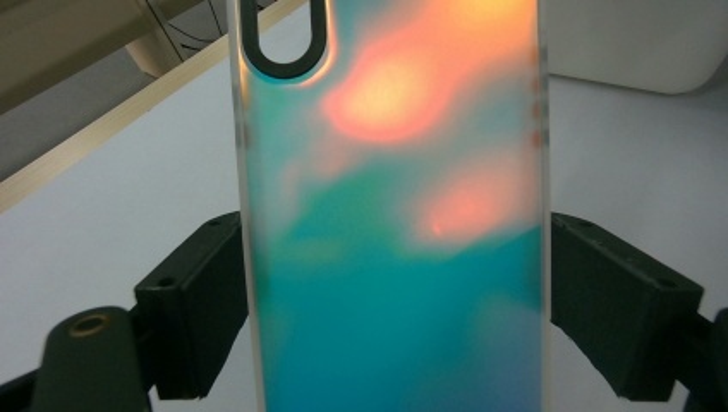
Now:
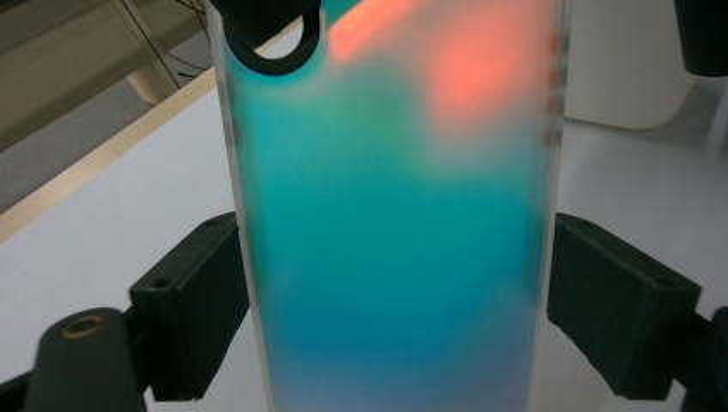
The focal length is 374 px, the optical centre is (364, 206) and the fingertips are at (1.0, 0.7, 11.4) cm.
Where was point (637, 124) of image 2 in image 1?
[667, 89]
